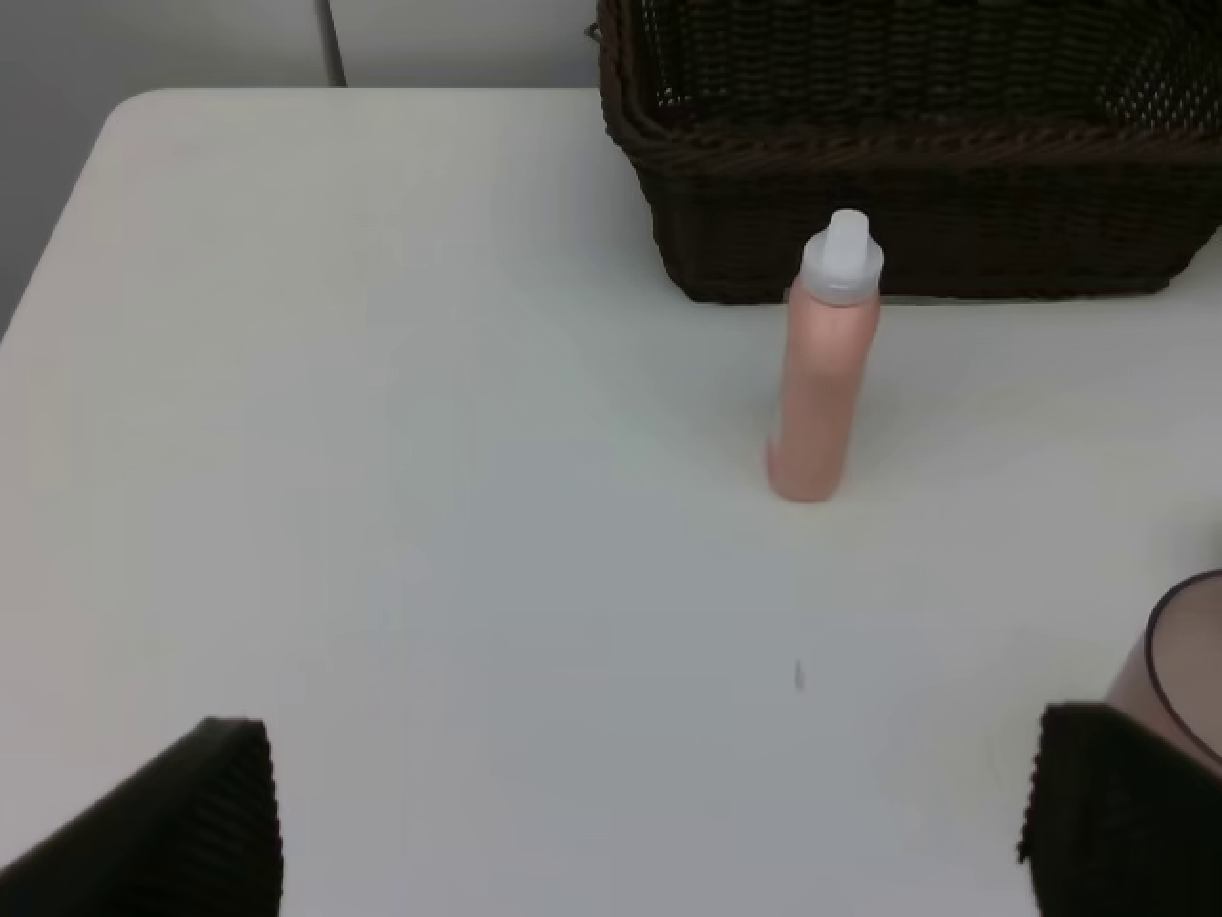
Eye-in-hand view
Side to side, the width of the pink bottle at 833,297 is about 1.1 inches.
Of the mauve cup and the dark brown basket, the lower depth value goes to the mauve cup.
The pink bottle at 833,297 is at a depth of 15.5 inches.
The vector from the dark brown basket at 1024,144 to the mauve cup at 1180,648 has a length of 8.7 inches.
